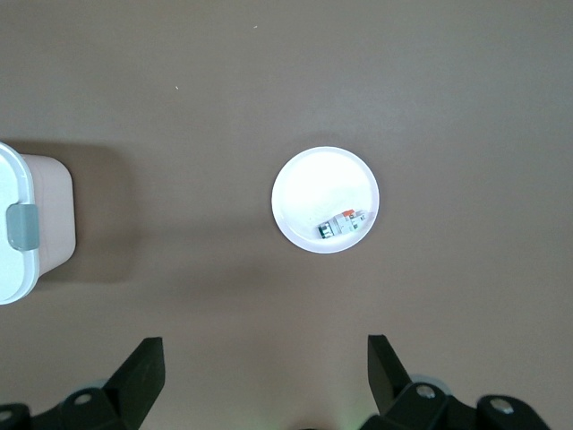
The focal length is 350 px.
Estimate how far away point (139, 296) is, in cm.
65.2
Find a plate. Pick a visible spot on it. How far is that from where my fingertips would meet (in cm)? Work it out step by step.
Where the fingertips would meet: pixel (265, 342), depth ≈ 16.4 cm
Plate: pixel (325, 183), depth ≈ 60.7 cm
Forward = object depth − fingertip depth = 60.7 − 16.4 = 44.3 cm
Right of the fingertips ≈ 7.6 cm
Down from the fingertips ≈ -11.8 cm
Straight-line distance = √(forward² + right² + down²) = √(44.3² + 7.6² + (-11.8)²) = 46.5 cm
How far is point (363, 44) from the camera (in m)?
0.57
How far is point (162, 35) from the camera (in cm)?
58.1
